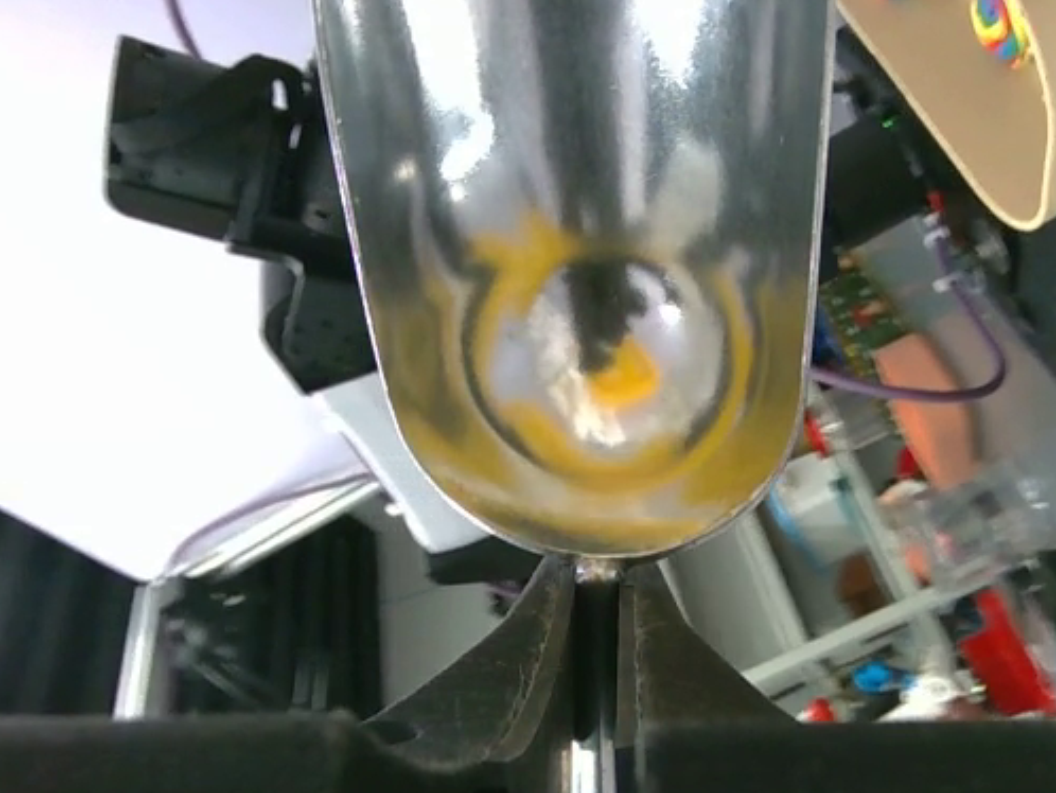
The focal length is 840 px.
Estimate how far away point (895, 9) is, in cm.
30.4
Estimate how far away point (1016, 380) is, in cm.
52.7
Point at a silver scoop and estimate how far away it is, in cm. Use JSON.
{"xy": [579, 126], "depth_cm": 10.5}
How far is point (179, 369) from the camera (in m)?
0.797
